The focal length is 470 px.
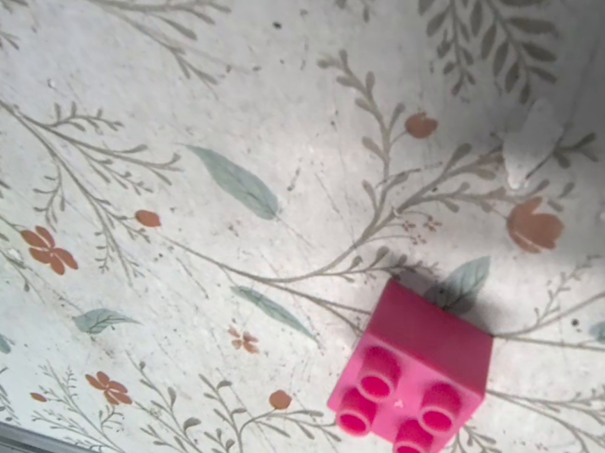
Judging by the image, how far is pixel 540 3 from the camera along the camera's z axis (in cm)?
7.4

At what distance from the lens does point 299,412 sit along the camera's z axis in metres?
0.168

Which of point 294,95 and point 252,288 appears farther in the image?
point 252,288

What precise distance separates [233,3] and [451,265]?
7.2 cm

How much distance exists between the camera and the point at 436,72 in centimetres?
8.9

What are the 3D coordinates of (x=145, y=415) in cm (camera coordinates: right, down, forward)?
(-6.0, 7.1, 21.3)

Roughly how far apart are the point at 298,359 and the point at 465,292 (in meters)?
0.063

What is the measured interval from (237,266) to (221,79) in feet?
0.167

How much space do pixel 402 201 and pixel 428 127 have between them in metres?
0.019

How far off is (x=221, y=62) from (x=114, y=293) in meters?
0.094

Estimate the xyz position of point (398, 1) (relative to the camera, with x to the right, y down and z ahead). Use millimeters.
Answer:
(18, -39, 86)

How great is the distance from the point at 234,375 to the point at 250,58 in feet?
0.345

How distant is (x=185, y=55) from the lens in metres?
0.115

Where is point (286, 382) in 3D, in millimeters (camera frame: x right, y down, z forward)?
(-4, 48, 163)

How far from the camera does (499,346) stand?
0.380ft

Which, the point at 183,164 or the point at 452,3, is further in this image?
the point at 183,164

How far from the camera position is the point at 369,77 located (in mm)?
96

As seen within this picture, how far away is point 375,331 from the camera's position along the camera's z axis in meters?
0.108

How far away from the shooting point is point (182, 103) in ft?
0.402

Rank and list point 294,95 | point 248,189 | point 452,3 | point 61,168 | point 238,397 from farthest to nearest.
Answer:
point 238,397, point 61,168, point 248,189, point 294,95, point 452,3

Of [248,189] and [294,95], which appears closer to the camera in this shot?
[294,95]

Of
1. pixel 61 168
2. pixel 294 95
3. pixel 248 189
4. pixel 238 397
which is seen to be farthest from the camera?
pixel 238 397

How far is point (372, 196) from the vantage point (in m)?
0.110
